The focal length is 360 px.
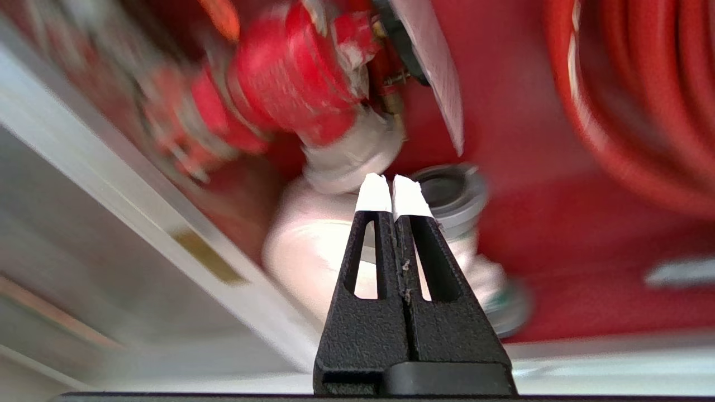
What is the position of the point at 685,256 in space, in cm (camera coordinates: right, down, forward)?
(43.1, 7.2, 47.0)

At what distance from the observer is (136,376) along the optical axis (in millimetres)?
741

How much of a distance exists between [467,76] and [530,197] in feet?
0.615

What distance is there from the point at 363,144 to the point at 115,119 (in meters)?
0.226

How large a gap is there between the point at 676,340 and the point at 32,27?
674 mm

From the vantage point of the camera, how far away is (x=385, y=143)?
1.107ft

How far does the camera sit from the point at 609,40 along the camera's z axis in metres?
0.253

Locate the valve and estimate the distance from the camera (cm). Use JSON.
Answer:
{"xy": [290, 72], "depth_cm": 27.4}

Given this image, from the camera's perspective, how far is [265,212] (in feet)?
1.496

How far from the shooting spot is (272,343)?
0.498m

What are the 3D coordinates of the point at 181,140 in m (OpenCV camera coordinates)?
(-0.167, -0.058, 0.338)

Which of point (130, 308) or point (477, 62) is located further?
point (130, 308)

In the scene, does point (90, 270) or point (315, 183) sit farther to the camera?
point (90, 270)

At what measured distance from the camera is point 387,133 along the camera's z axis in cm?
34.4

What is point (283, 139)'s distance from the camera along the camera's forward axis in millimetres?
462

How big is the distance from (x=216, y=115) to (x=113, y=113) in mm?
97

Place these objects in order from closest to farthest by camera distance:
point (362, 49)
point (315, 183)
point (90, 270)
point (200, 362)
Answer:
point (362, 49), point (315, 183), point (90, 270), point (200, 362)

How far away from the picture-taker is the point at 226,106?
0.313m
